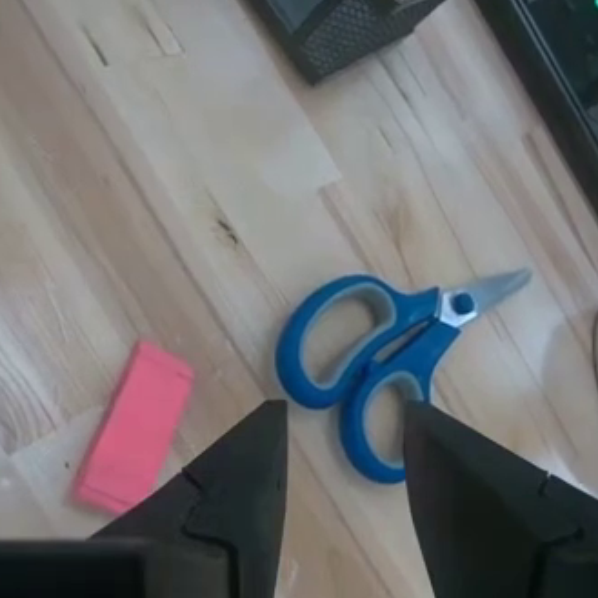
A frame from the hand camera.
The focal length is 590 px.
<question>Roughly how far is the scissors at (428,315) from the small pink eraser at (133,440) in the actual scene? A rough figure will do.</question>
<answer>approx 6 inches</answer>
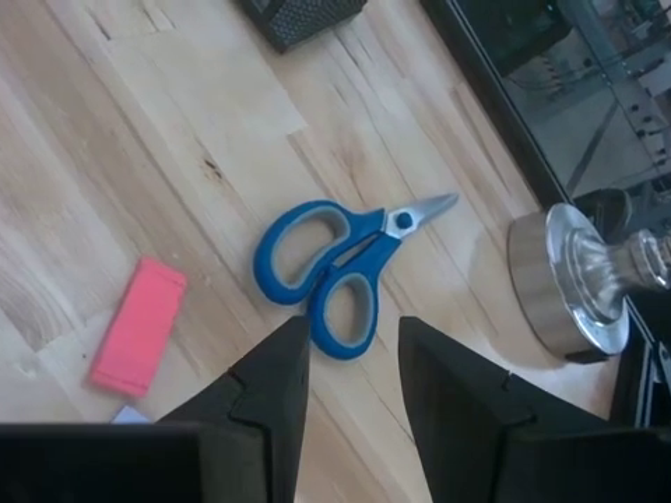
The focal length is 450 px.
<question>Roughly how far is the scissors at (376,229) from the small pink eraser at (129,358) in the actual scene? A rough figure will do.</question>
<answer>approx 6 inches</answer>
